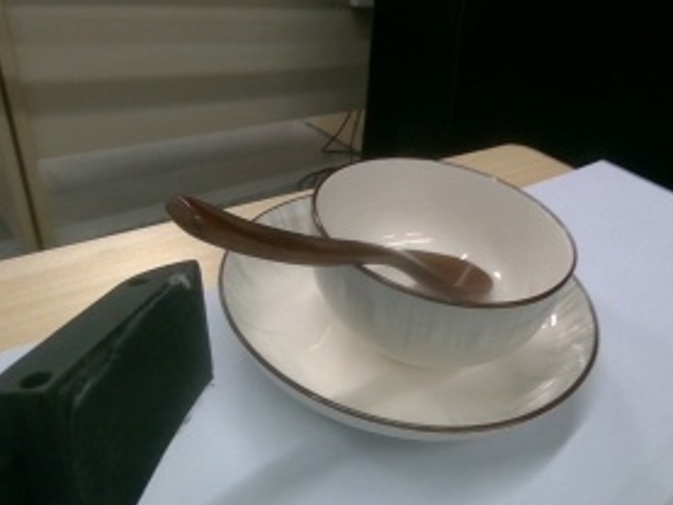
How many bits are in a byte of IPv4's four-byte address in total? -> 32 bits in total
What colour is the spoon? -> Dark brown
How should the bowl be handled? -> Grip it gently by the rim, keeping it level so the spoon doesn't fall out.
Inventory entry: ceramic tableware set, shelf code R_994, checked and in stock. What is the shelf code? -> R_994
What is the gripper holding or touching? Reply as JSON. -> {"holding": null, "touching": null}
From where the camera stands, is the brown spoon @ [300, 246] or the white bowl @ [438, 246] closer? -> The brown spoon is in front.
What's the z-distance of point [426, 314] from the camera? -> Somewhere near 18.1 cm.
